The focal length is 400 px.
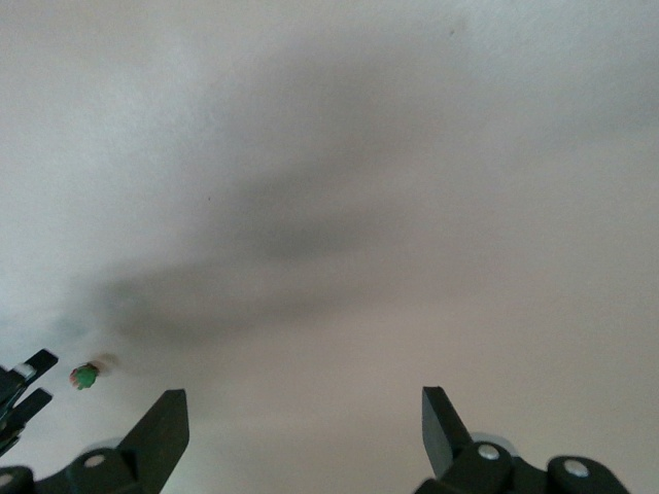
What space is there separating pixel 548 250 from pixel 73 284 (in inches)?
21.18

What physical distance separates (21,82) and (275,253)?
290mm

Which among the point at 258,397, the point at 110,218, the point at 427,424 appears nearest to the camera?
the point at 427,424

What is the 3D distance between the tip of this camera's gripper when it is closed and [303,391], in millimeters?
361

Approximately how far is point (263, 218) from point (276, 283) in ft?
0.251

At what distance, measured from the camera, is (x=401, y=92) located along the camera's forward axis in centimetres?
30.7

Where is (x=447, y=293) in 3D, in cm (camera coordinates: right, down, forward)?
(11.2, 4.4, 38.7)

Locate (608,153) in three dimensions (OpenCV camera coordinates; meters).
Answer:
(0.207, -0.071, 0.296)

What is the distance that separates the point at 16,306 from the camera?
0.543 metres

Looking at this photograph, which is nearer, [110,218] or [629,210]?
[629,210]

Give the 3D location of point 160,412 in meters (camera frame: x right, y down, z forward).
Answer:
(-0.056, 0.053, 0.129)

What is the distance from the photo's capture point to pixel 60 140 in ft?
1.306

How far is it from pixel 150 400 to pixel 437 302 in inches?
17.83

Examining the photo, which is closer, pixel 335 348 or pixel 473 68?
pixel 473 68

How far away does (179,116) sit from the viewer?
0.358 m

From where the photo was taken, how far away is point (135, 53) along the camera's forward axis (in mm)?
338

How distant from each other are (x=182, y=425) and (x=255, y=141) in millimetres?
263

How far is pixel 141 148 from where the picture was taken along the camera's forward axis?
0.382m

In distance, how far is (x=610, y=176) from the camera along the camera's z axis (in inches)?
11.96

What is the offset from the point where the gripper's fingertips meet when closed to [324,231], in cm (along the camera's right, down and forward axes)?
(0.4, -7.7, 21.9)

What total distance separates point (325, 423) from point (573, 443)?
0.959ft

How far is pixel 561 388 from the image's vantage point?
415 millimetres

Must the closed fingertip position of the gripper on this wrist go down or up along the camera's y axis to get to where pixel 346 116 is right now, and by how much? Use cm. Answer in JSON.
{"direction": "up", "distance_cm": 16.8}

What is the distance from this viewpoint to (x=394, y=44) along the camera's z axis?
0.292 metres

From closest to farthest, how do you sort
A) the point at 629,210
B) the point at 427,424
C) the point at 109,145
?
the point at 427,424 < the point at 629,210 < the point at 109,145

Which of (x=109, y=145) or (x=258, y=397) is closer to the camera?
(x=109, y=145)

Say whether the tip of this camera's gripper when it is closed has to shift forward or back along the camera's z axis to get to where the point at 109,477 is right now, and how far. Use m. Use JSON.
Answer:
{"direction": "back", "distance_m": 0.068}
